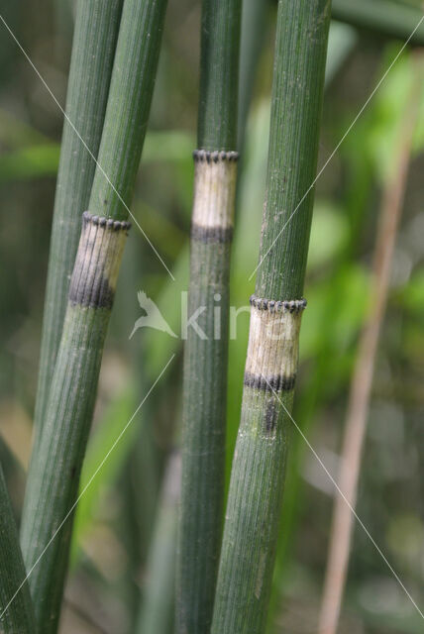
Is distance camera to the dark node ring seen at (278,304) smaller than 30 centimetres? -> Yes.
